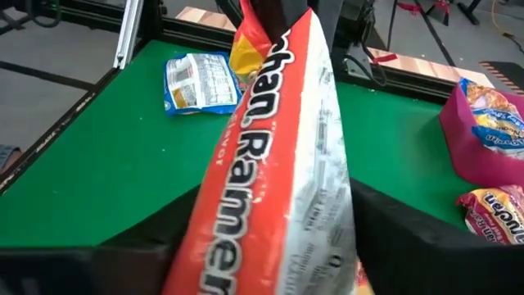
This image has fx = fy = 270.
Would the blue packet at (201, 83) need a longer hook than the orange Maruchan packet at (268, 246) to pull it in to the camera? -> yes
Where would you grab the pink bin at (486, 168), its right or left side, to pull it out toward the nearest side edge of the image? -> right
